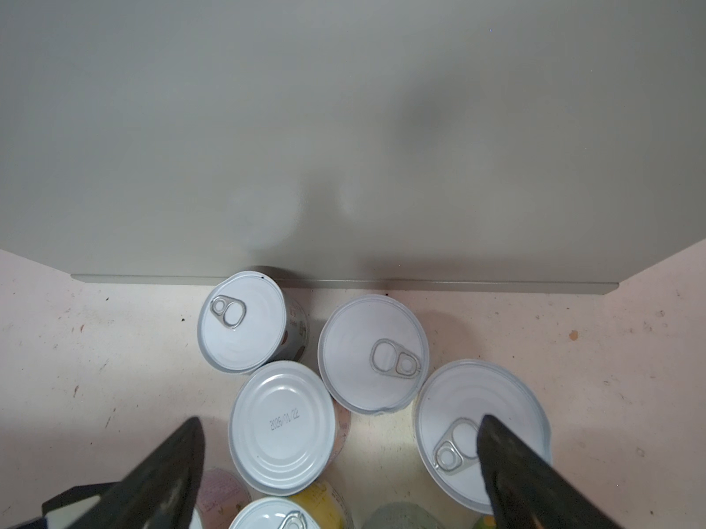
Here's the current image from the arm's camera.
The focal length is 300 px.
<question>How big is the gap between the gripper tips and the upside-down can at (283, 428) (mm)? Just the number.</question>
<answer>121</answer>
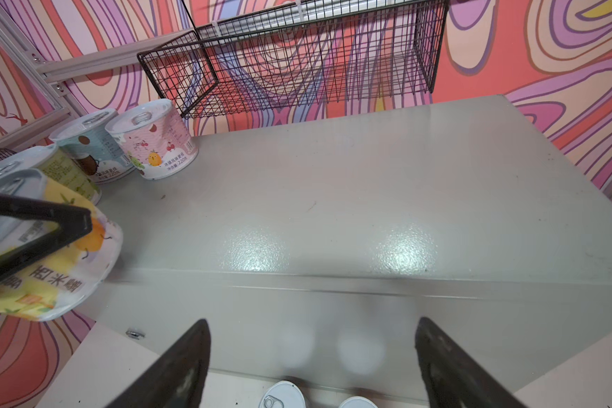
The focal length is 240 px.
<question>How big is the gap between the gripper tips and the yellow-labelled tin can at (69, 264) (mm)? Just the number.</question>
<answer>161</answer>
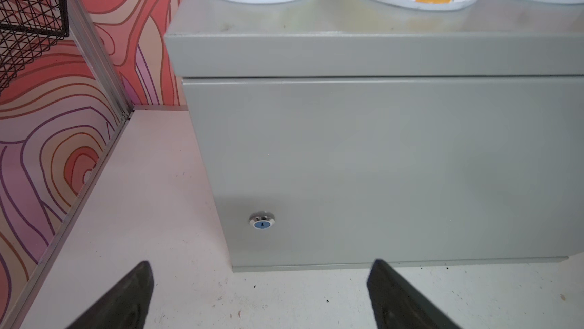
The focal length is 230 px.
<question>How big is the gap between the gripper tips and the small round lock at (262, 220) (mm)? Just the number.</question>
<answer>130</answer>
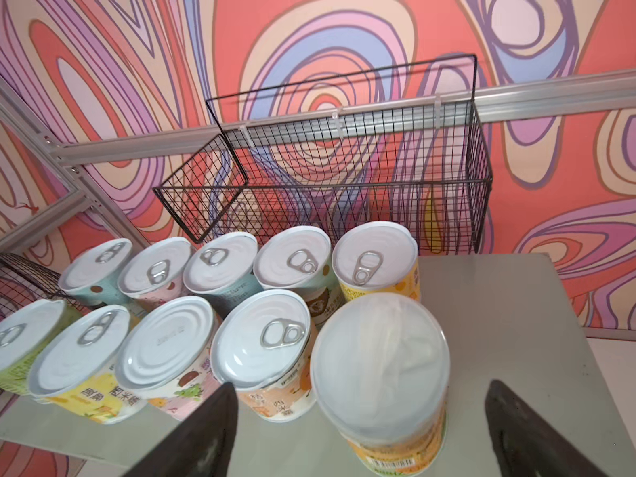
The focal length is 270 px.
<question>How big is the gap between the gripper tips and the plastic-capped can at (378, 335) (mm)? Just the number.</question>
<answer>58</answer>
